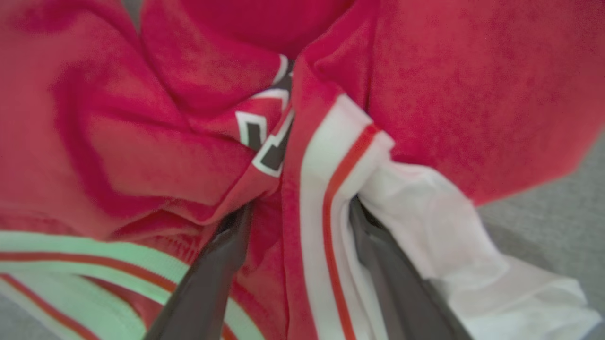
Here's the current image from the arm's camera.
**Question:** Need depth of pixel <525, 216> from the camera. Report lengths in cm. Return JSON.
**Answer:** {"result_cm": 8.8}

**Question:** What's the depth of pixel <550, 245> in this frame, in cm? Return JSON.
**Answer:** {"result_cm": 8.8}

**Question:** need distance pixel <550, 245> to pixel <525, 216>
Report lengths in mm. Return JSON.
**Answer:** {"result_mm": 17}

